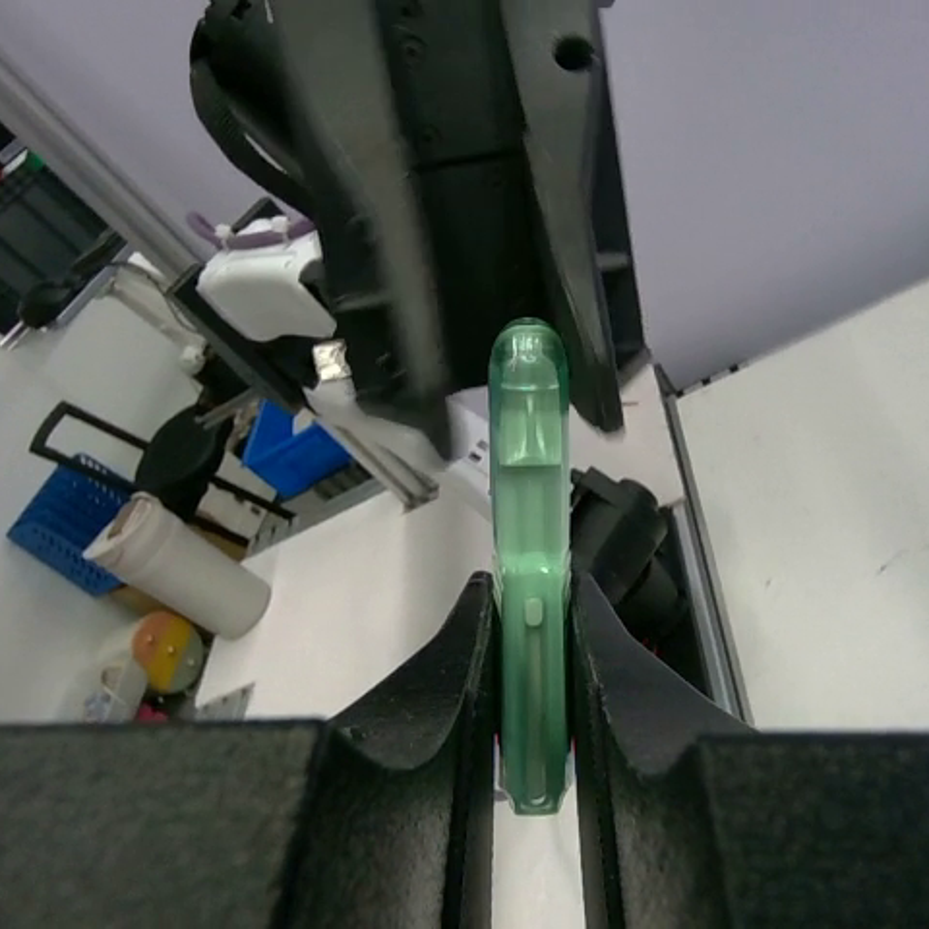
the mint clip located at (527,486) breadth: 1.2 cm
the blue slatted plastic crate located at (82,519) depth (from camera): 230.8 cm
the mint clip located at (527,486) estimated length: 7.8 cm
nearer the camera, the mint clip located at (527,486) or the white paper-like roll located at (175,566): the mint clip
